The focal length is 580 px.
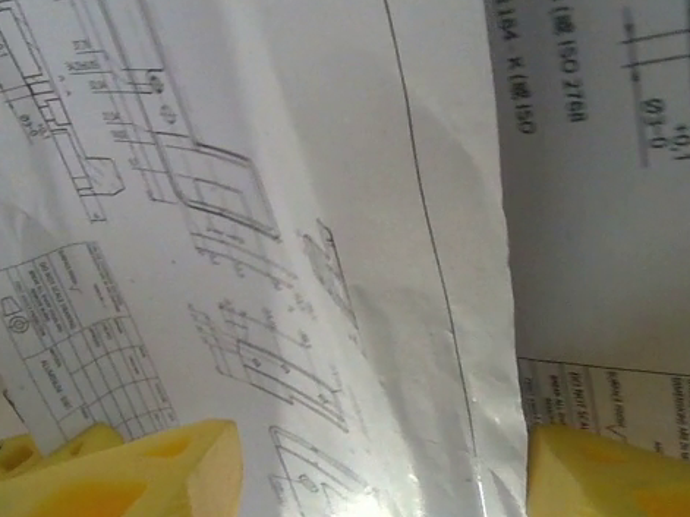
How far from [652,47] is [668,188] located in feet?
0.060

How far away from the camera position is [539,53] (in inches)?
2.89

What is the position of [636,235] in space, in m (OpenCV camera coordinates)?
(0.041, -0.003, 0.078)

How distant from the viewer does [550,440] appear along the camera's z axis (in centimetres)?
8.2

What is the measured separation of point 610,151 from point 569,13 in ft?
0.061

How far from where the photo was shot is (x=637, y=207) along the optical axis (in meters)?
0.076

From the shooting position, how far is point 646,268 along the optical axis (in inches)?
3.13

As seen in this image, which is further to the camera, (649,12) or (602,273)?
(602,273)

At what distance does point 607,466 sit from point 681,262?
2.9cm

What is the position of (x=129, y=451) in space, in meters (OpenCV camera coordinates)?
(-0.029, 0.026, 0.080)

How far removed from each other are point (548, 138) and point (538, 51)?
0.012 metres

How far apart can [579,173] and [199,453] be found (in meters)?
0.065

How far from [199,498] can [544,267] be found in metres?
0.060

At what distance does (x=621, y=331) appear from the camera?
0.287 ft

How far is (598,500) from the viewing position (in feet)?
0.213

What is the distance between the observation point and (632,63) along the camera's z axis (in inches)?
2.65

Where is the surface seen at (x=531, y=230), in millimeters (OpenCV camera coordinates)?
(29, -4, 88)

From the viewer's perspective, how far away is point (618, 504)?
6.4 cm

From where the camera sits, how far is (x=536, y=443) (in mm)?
86
